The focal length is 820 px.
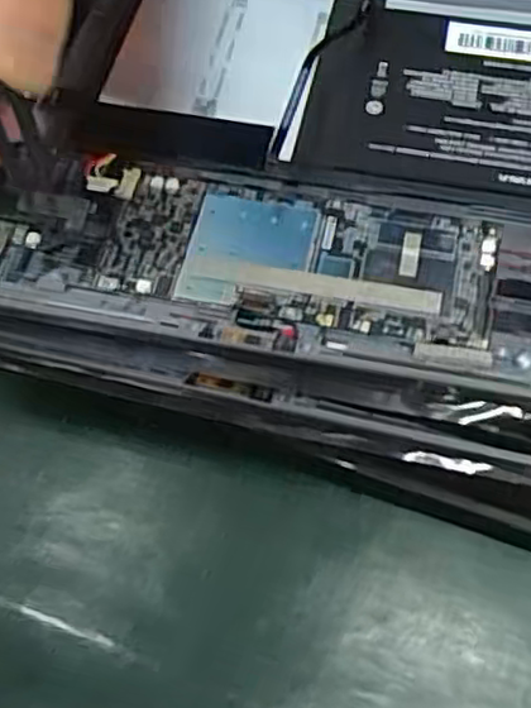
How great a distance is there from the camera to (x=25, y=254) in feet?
0.862

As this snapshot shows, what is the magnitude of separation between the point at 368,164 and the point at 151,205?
74 mm

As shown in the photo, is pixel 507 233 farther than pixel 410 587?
No

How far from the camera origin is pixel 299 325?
24.5 cm

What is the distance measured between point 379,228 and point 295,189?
0.032m

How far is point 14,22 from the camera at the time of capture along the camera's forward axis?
209 millimetres

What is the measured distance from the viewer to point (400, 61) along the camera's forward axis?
0.286 meters

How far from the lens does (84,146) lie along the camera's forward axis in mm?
278

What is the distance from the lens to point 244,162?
272 millimetres

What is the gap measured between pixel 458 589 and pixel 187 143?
0.180m

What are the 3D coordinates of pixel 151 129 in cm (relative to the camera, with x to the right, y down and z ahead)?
(-4.0, -7.8, 28.0)

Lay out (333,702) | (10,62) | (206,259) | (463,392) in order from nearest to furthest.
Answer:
(10,62)
(463,392)
(206,259)
(333,702)

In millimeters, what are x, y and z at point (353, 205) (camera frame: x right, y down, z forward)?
(29, -48, 263)

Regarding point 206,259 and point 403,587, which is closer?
point 206,259

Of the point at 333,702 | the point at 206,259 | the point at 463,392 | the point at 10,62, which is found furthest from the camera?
the point at 333,702

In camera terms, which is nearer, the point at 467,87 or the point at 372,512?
the point at 467,87

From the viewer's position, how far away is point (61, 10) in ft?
0.720

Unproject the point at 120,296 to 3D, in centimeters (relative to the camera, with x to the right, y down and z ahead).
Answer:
(-4.4, -1.8, 25.6)

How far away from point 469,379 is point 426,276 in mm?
36

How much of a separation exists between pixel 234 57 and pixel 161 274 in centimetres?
9.4

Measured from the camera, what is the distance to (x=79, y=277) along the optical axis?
0.849 feet

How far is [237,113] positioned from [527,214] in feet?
0.350

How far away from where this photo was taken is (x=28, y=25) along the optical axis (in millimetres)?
212
